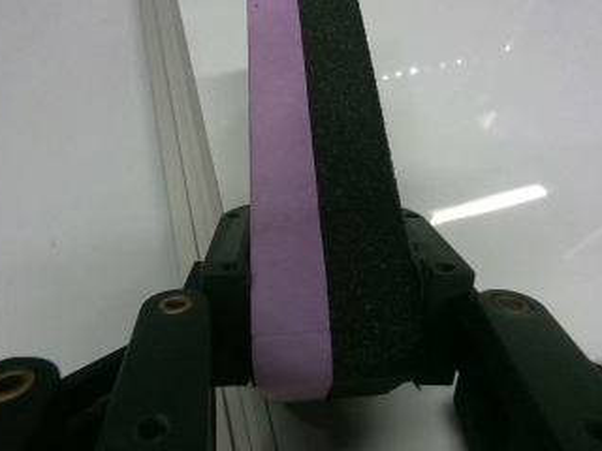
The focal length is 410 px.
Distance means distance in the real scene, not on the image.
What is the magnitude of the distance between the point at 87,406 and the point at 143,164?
0.108 meters

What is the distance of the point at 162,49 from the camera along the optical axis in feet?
0.572

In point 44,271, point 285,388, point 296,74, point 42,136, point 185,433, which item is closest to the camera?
point 185,433

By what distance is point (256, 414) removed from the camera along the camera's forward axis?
0.304 ft

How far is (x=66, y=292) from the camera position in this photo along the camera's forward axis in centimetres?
13.4

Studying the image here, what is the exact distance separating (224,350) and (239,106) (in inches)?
4.25

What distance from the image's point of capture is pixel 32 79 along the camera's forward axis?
0.179 meters

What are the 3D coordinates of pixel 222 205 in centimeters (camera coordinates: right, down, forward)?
(-2.5, -0.6, 13.2)

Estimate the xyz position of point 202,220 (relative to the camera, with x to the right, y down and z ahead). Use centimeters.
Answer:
(-3.3, -0.2, 13.3)

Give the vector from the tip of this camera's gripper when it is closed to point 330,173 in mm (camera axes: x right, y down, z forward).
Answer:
(2, -18, -32)

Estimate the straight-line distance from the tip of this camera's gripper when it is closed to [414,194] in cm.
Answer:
4.5

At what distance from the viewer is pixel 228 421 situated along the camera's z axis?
0.092 m

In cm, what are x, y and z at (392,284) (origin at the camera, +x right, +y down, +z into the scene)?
(1.6, 1.1, 7.4)

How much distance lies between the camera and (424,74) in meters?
0.159

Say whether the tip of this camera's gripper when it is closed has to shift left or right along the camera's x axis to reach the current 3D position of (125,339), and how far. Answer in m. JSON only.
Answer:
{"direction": "left", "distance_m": 0.059}

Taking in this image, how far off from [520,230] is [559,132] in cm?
4.2

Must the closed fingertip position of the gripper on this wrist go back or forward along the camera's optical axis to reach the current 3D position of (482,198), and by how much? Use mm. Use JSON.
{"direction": "forward", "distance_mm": 21}

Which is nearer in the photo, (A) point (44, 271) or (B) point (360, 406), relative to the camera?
(B) point (360, 406)

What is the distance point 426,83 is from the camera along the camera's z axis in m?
0.157

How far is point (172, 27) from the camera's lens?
179 mm

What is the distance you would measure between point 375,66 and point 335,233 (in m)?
0.109

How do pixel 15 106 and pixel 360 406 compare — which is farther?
pixel 15 106

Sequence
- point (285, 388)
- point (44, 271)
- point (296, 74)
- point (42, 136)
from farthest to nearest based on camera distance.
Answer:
1. point (42, 136)
2. point (44, 271)
3. point (296, 74)
4. point (285, 388)

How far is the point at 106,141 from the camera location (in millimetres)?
160

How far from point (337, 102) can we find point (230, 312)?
4.9cm

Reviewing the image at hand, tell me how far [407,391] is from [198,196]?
0.296 feet

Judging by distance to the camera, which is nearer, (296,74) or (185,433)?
(185,433)
